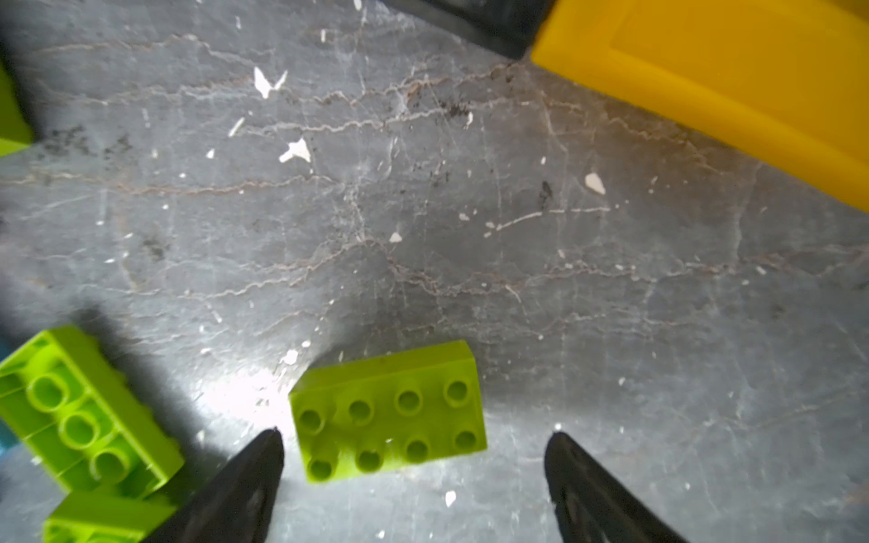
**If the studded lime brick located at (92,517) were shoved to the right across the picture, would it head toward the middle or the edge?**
the middle

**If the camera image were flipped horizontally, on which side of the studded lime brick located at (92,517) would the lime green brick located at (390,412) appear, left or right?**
left

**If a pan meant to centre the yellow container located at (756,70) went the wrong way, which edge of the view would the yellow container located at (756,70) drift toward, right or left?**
right

